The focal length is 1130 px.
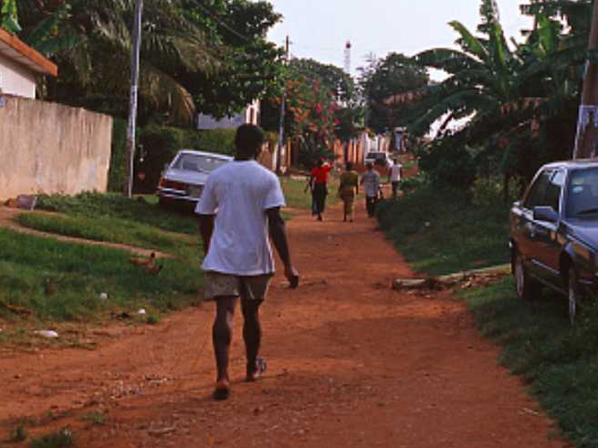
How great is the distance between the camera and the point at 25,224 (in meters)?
18.5

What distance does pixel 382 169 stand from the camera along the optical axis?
229 ft

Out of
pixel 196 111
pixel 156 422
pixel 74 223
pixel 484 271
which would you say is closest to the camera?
pixel 156 422

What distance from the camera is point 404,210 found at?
29.8m

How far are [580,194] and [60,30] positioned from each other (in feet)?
76.3

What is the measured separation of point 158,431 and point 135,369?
8.47 feet

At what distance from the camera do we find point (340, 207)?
3849 cm

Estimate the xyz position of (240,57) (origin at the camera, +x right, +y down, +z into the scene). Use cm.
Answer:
(-216, -620, 4225)

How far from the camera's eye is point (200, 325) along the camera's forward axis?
1158 centimetres

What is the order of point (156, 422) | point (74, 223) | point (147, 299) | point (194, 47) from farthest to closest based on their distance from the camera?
1. point (194, 47)
2. point (74, 223)
3. point (147, 299)
4. point (156, 422)

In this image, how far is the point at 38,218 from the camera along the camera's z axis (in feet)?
62.4

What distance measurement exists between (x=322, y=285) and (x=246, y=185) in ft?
25.6

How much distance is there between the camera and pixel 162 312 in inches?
492

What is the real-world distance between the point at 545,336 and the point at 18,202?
14.1 metres

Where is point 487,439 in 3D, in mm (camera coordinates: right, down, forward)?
(1051, 1200, 6257)

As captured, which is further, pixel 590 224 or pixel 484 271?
pixel 484 271

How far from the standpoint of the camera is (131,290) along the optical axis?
13.2 meters

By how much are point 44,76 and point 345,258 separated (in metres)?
13.6

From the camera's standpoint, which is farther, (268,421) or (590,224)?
(590,224)

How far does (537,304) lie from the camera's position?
11502mm

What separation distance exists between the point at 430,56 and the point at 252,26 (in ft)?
87.7

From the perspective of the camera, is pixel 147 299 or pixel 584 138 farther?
pixel 584 138

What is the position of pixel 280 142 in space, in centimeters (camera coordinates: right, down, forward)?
(-89, -398, 5562)
